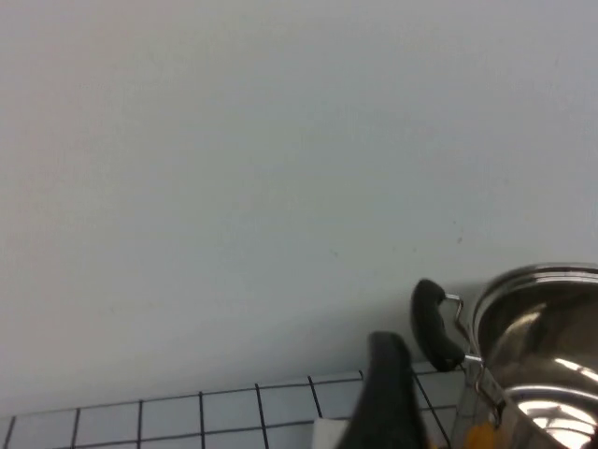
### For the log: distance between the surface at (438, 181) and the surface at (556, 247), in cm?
16.1

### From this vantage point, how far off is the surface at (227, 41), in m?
0.411

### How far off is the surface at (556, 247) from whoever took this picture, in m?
0.572

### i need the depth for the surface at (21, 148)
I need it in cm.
41.6

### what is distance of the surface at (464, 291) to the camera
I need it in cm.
57.6

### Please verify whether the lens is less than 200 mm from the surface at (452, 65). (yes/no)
No.

